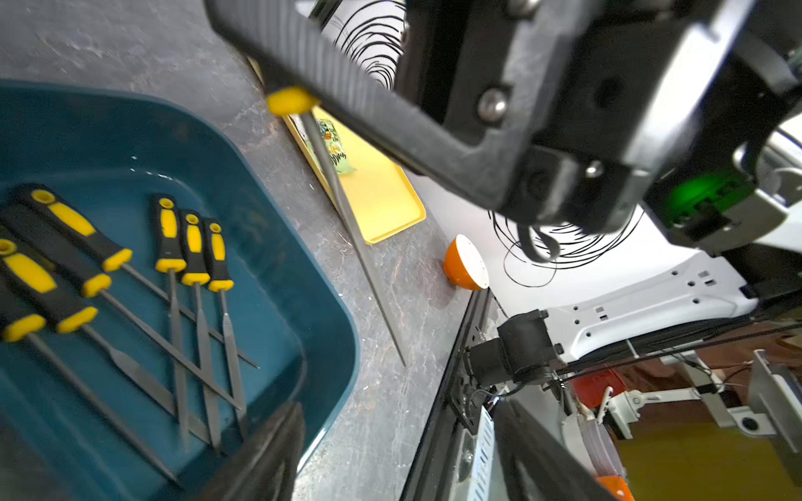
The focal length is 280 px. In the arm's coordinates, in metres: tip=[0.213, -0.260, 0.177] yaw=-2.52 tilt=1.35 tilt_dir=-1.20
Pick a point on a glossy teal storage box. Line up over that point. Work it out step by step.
Glossy teal storage box: at (110, 147)
Where the gripper would land: (204, 472)
Error right in the image: about -0.146 m
Error up in the image: about 0.161 m
Image right, in the arm's axes = (cos(yaw), sin(yaw)) = (cos(-2.52), sin(-2.52)) = (-0.813, -0.582)
Image up, in the arm's axes = (-sin(yaw), cos(yaw)) = (0.582, -0.813)
Move = error right * image right + error up * image up = -0.146 * (-0.813, -0.582) + 0.161 * (0.582, -0.813) = (0.212, -0.046) m
New position = tip + move = (0.213, -0.260) + (0.212, -0.046) = (0.425, -0.306) m
Length of the move = sqrt(0.212^2 + (-0.046)^2) = 0.217 m
Lined up before the move (within 0.02 m)? 0.217 >= 0.02, so no
